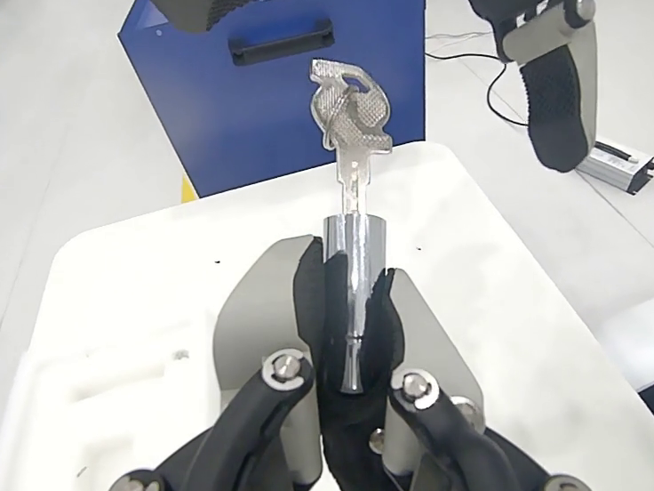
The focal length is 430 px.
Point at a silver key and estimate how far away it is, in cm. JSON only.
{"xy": [351, 105], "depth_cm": 13.6}
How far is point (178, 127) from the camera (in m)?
0.632
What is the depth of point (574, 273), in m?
1.194
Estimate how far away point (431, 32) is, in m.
2.333
